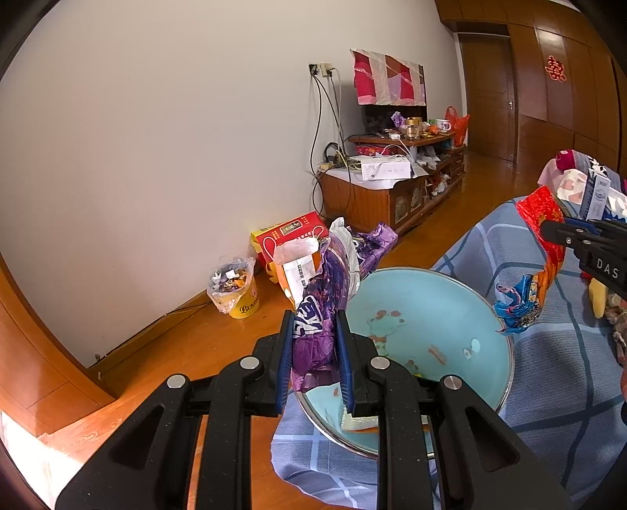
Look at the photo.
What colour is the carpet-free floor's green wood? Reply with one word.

Brown

What's the z-distance of the surface at (404, 303) from the camera (centimeters)? Use a full sentence.

The z-distance from the camera to the surface at (404, 303) is 30.9 cm.

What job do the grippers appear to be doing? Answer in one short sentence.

They appear to be picking up empty wrappers, probably to clear them away.

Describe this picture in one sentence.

A black gripper holds a crumpled purple wrapper in a room with a wooden floor, a cluttered wooden cabinet and furniture draped in blue checked fabric, while another gripper at the right holds a red and blue wrapper.

What's the range from the camera to the yellow round bin near (243, 302) (centimeters)? Use a full sentence.

The camera depth at the yellow round bin near (243, 302) is 100.6 cm.

Find the distance between the blue basin near (439, 297) and the yellow round bin near (243, 302). Answer in centimeters. Use a full sentence.

The blue basin near (439, 297) and the yellow round bin near (243, 302) are 87.7 cm apart.

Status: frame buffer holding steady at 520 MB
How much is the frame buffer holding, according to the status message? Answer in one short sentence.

The frame buffer is holding 520 MB.

Compute the depth of the blue basin near (439, 297) in camera coordinates. Answer in centimeters. Use a full sentence.

The blue basin near (439, 297) has a depth from the camera of 27.4 cm.

